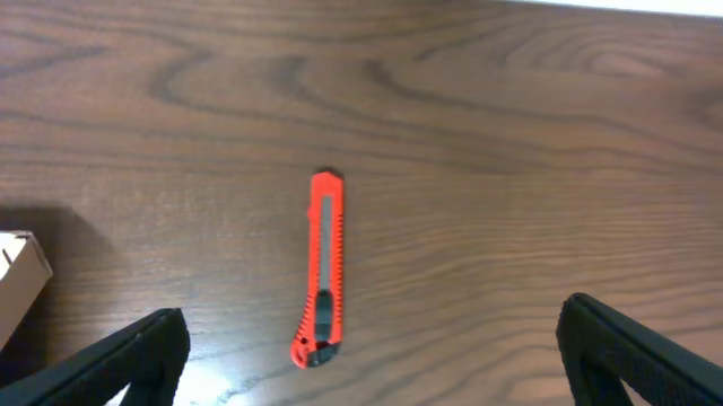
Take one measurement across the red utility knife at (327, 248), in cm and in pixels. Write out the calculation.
Actual size ≈ 15.2 cm
Opposite edges: (313, 366), (337, 171)
Size in pixels = √((337 − 313)² + (366 − 171)²) = 196 px
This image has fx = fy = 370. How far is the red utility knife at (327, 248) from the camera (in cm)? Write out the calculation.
Distance from the camera = focal length × actual size / size in pixels = 370 × 15.2 / 196 = 28.7 cm
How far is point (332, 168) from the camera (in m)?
0.298
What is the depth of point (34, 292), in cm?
24.7
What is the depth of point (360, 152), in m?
0.302
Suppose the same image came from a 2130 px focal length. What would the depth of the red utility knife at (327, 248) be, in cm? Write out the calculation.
Distance from the camera = focal length × actual size / size in pixels = 2130 × 15.2 / 196 = 165.2 cm
